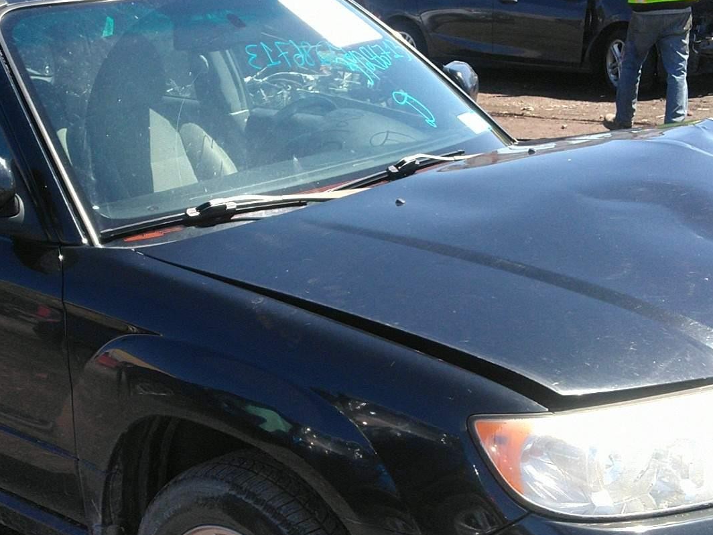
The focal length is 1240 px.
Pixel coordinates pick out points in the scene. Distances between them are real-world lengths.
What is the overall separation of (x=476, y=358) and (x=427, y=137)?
1472 mm

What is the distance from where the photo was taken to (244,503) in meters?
2.59

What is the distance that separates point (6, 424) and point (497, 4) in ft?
34.2

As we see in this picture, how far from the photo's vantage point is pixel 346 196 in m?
3.27

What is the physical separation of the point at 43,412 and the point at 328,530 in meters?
0.98

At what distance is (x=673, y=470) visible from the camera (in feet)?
7.82

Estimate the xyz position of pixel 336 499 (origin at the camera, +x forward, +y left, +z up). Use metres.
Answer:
(2.46, 0.04, -0.46)

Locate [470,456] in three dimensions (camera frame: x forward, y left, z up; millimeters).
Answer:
(2328, -210, -353)

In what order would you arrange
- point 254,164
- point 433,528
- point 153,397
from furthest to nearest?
1. point 254,164
2. point 153,397
3. point 433,528

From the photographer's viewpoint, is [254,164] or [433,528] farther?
[254,164]

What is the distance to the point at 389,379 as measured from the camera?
7.98 ft

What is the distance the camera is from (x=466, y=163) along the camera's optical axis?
140 inches

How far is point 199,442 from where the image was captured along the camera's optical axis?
2.94 metres

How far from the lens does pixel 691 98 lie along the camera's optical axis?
12606 mm

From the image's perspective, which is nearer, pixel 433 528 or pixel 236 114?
pixel 433 528

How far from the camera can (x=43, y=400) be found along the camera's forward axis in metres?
3.13

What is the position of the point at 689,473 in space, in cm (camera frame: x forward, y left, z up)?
(239, -63, -39)

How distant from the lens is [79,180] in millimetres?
3156

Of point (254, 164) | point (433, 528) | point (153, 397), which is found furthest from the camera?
point (254, 164)

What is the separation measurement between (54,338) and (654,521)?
151 centimetres

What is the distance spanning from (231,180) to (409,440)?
120 cm

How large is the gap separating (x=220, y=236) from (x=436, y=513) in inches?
38.1
